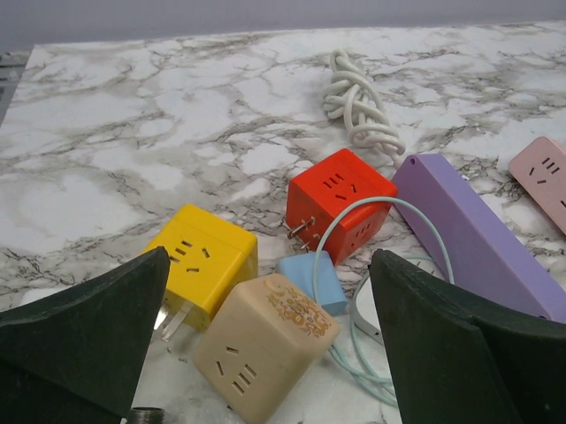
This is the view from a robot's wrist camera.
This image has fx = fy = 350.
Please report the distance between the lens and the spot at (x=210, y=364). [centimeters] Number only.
18.7
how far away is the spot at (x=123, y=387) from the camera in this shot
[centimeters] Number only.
10.8
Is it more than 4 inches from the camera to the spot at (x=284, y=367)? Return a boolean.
true
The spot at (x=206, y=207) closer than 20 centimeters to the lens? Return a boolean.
false
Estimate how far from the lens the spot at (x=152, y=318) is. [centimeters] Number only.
13.2
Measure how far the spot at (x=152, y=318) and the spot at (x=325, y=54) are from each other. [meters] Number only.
0.445
